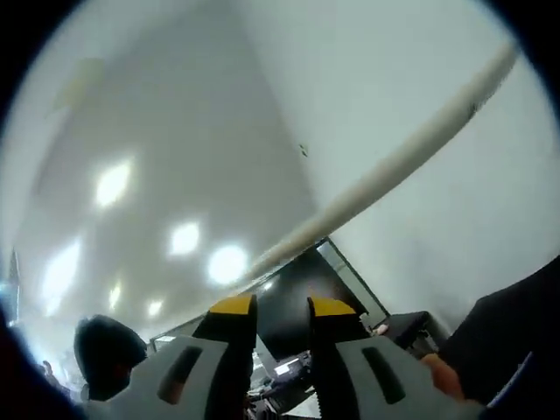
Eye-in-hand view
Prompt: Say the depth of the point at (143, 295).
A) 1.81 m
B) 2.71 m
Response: A

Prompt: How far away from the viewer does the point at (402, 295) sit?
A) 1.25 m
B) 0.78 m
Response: A

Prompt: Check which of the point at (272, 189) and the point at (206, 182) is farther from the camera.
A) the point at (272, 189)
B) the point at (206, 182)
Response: A

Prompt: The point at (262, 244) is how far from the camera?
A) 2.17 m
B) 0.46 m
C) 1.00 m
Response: A

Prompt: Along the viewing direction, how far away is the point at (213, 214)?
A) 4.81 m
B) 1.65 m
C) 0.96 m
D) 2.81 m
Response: B

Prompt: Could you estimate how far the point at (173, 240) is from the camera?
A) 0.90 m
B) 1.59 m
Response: B

